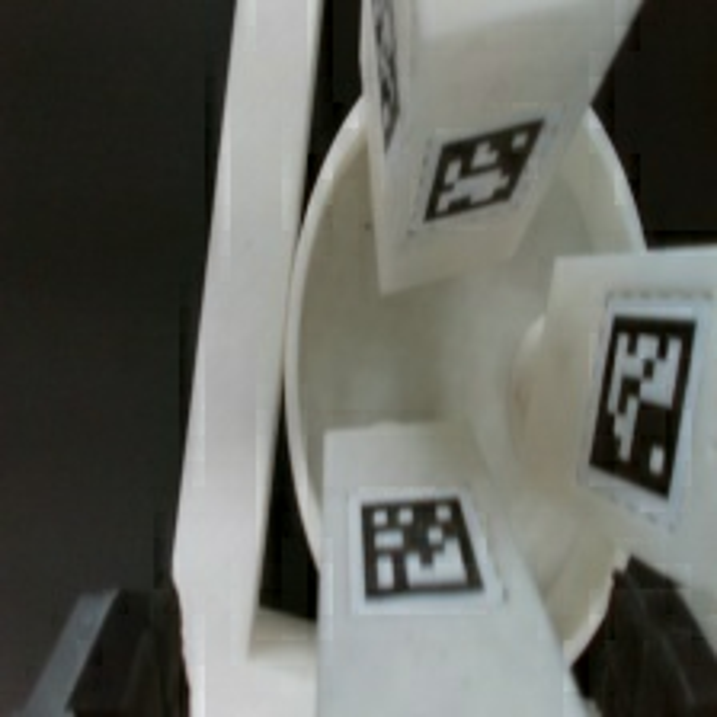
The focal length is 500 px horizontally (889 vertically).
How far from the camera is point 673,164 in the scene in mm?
170

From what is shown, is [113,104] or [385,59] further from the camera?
[113,104]

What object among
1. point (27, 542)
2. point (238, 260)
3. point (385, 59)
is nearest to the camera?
point (385, 59)

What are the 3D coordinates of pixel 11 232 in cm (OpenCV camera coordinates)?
(-10.3, -2.0, 14.9)

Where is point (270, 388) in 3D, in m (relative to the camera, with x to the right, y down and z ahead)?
(-0.023, 0.005, 0.127)

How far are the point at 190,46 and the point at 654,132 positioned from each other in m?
0.151

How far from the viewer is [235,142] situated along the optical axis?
126 millimetres

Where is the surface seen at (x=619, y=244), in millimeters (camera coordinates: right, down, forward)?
(74, -18, 147)

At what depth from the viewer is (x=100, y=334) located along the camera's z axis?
0.494ft

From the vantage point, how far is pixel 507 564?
0.086 meters

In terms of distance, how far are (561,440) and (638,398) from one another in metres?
0.021

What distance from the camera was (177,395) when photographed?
0.500 feet

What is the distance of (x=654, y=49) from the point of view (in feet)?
0.556

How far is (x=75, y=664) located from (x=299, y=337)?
0.071 metres

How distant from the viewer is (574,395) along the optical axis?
0.122 m

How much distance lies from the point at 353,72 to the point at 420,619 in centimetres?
10.8

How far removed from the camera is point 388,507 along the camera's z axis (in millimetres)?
100

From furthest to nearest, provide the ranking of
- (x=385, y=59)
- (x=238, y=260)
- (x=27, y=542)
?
(x=27, y=542) → (x=238, y=260) → (x=385, y=59)

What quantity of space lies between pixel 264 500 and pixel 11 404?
3.21 inches

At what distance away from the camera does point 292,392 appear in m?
0.127

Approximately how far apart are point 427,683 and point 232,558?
6.9 cm

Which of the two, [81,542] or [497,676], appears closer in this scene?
[497,676]

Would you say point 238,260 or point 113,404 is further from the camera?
point 113,404
